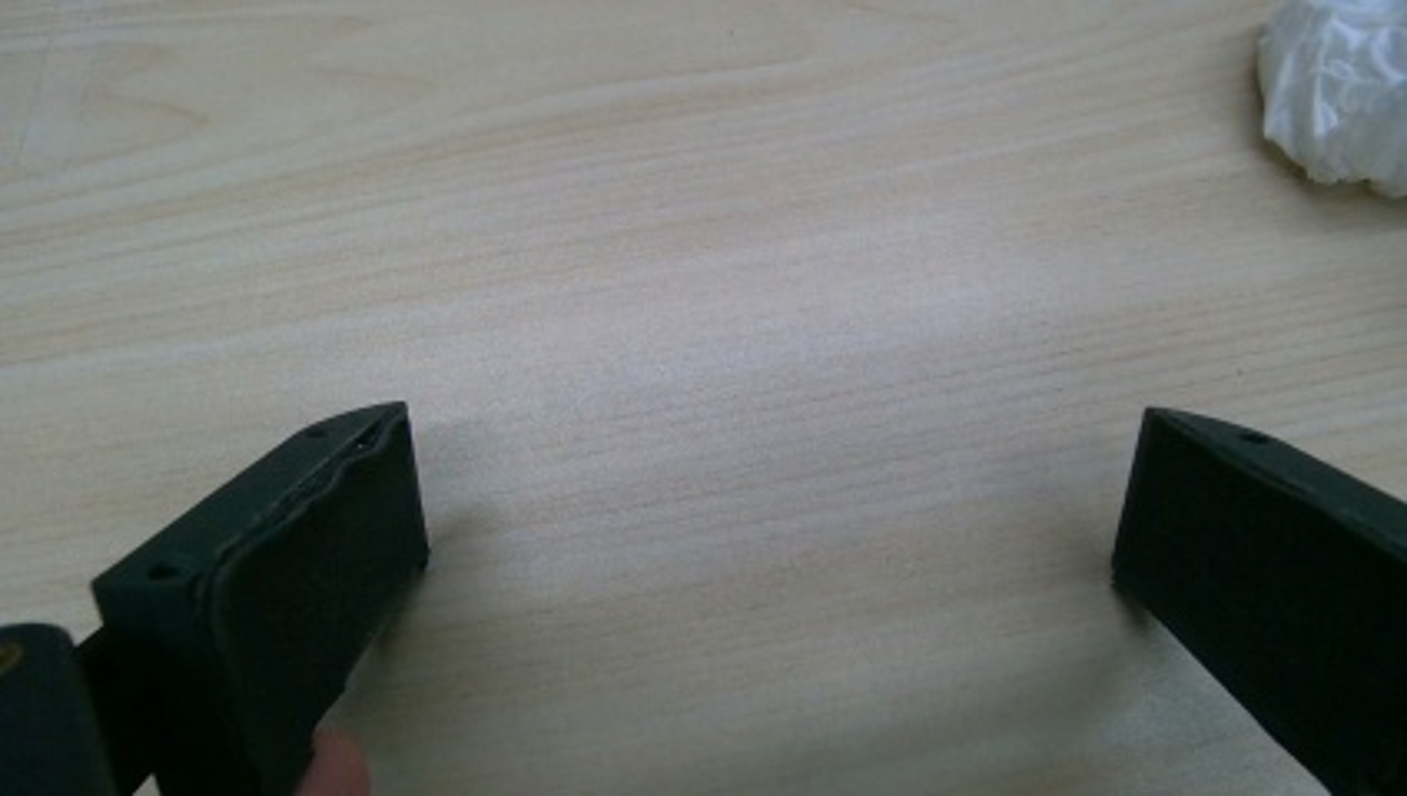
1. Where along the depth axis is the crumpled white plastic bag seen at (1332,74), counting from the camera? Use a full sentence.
Seen from the camera, the crumpled white plastic bag seen at (1332,74) lies at a depth of 11.5 cm.
